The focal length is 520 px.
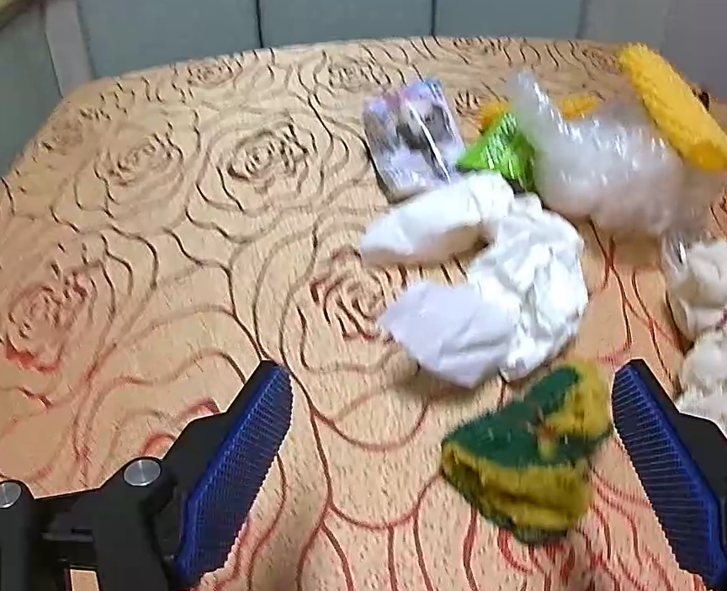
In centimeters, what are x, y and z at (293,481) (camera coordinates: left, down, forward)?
(2.7, 6.8, 18.2)

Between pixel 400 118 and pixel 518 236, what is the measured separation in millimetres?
117

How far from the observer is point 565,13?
1004 mm

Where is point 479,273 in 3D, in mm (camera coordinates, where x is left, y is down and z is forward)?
(-48, -9, 210)

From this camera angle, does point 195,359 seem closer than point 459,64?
Yes

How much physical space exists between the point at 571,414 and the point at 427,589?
77 mm

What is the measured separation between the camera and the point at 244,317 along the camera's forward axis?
23.8 centimetres

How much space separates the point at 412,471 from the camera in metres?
0.182

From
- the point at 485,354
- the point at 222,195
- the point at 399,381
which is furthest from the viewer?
the point at 222,195

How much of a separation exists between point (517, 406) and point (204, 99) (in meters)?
0.363

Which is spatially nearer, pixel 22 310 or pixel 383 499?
pixel 383 499

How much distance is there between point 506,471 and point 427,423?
0.050m

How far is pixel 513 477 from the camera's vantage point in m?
0.149

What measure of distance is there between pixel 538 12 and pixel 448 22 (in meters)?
0.221

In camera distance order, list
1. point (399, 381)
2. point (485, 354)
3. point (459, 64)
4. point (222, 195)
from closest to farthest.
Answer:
1. point (485, 354)
2. point (399, 381)
3. point (222, 195)
4. point (459, 64)

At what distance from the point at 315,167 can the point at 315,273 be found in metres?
0.096

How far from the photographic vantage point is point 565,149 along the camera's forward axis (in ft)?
0.772

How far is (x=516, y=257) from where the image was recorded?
0.207m

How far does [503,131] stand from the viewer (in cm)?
28.2

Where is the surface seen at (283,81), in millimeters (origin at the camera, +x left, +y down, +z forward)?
(74, -183, 421)

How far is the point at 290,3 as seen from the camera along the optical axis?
890 mm

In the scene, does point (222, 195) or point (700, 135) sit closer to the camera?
point (700, 135)

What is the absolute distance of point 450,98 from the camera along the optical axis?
38.3 centimetres
